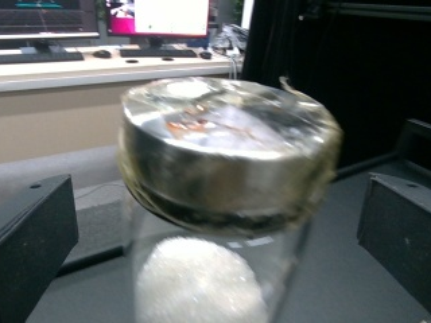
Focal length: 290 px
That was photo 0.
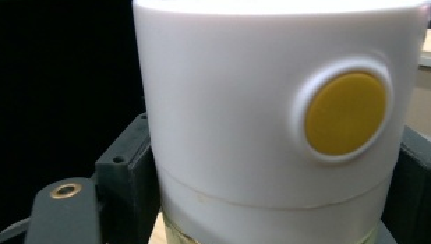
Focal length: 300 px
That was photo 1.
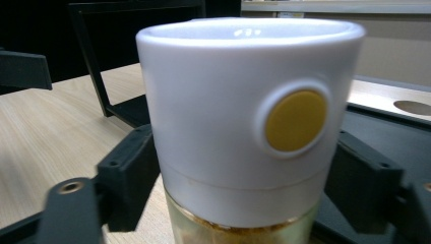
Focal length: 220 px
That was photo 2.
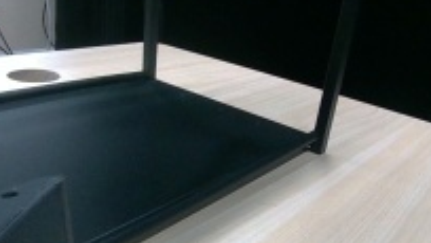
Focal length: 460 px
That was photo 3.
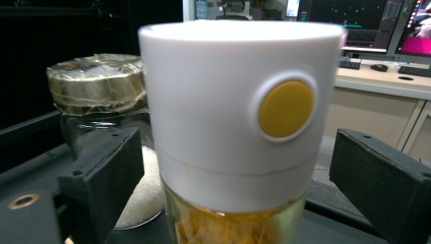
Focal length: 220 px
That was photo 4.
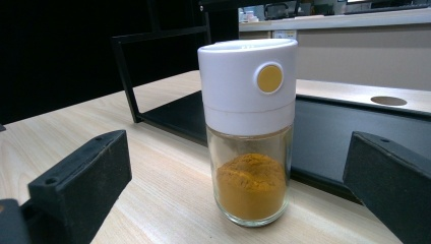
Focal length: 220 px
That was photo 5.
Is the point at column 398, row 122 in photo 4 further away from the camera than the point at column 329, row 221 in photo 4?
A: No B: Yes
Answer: B
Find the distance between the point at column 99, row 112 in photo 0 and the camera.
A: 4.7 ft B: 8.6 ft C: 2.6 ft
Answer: A
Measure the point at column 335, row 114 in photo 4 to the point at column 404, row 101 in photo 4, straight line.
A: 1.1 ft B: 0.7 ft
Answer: A
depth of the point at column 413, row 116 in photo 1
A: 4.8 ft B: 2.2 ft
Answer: A
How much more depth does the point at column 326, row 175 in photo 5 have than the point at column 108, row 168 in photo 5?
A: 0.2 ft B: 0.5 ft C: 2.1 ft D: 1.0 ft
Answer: B
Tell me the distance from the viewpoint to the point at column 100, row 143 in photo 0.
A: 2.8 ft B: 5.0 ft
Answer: B
